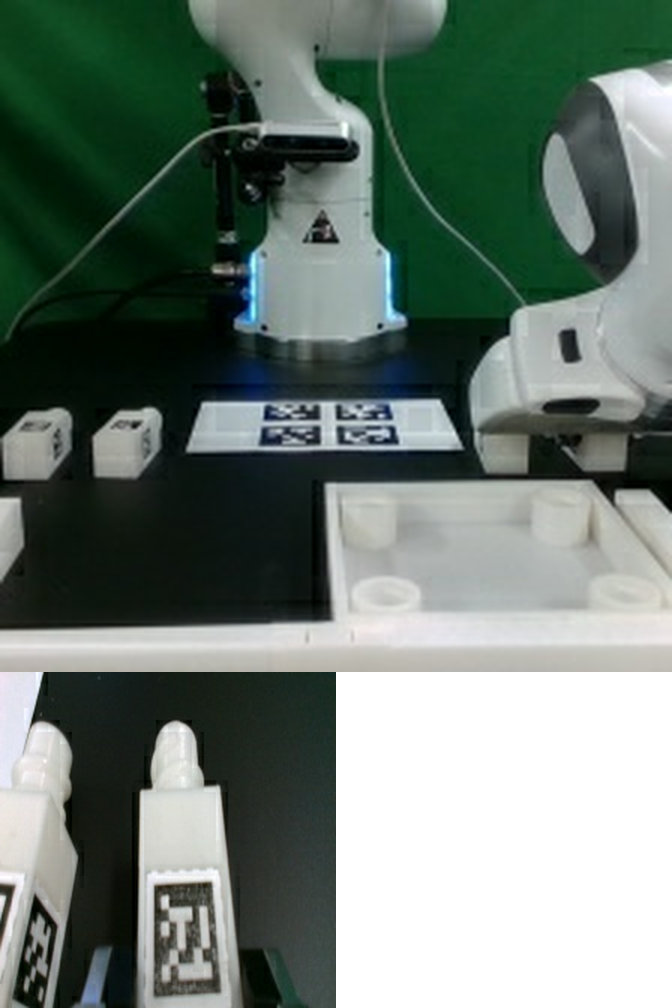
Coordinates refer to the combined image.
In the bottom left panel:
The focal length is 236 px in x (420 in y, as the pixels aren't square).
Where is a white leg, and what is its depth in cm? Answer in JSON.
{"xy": [185, 852], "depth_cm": 8.2}
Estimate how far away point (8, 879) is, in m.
0.08
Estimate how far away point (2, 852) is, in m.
0.08
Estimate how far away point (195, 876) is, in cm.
7.8
